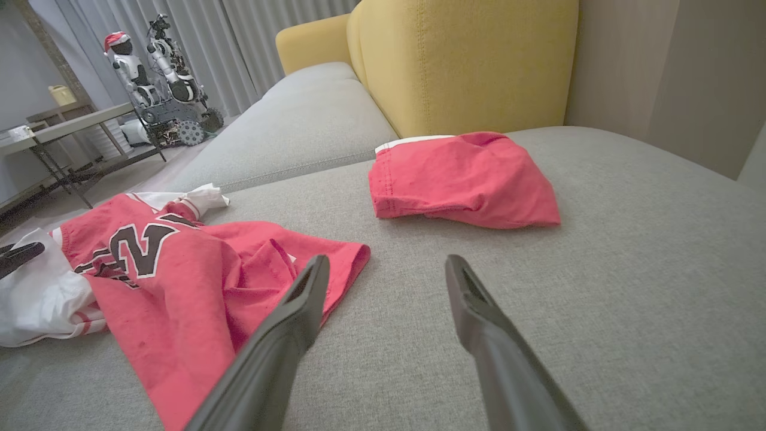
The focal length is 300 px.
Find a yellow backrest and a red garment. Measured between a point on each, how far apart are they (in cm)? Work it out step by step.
Yellow backrest: at (461, 61), depth ≈ 49.4 cm
Red garment: at (467, 178), depth ≈ 24.5 cm
Difference in the image plane ≈ 25.7 cm
Depth difference = 49.4 − 24.5 = 24.9 cm
Total distance = √(difference in the image plane² + depth difference²) = √(25.7² + 24.9²) = 35.8 cm
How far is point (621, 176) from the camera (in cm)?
28.9
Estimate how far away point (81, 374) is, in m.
0.206
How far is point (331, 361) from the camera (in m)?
0.183
